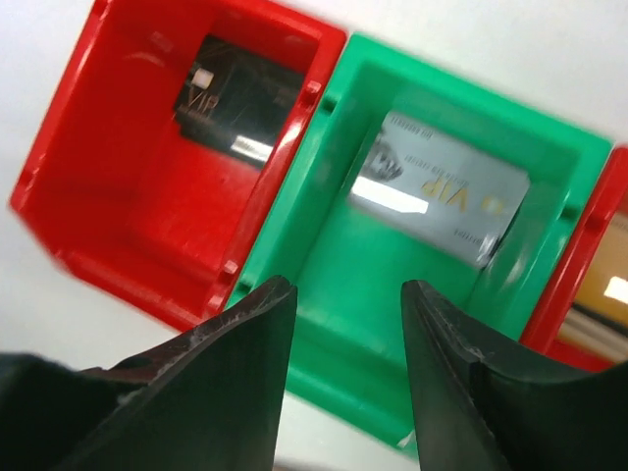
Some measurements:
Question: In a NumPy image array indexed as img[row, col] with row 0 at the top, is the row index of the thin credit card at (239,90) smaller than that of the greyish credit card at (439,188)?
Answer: yes

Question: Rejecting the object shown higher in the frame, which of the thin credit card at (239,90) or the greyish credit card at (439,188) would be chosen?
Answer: the greyish credit card

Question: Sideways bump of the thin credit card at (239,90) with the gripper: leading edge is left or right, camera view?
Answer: left

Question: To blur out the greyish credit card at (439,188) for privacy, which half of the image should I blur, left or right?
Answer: right

